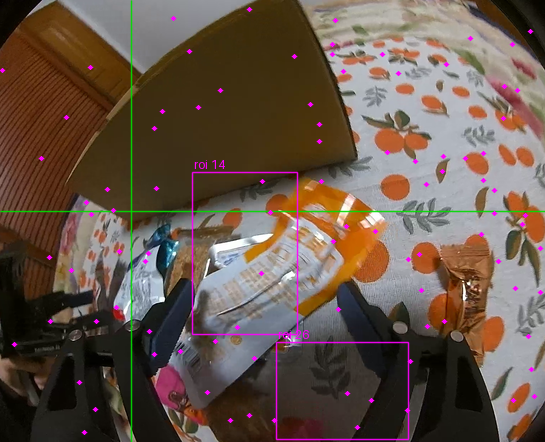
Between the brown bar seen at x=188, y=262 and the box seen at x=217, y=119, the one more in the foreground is the box.
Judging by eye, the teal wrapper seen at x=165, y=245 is 18.5 centimetres from the camera.
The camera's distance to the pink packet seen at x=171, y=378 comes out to 10.9 centimetres.
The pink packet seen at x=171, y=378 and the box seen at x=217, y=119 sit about 17.8 centimetres from each other.
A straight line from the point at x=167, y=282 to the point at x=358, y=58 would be 34.5 centimetres long.
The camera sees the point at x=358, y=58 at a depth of 21.8 centimetres.
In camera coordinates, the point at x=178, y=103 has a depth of 11.1 centimetres.
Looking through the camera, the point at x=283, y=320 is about 12.0 centimetres away.
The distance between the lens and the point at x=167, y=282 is 16.3 centimetres.
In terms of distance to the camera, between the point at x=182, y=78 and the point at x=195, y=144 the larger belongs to the point at x=195, y=144.
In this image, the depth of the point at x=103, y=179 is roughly 17.1 centimetres.
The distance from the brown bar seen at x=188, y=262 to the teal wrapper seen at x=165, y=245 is 4.1 centimetres.
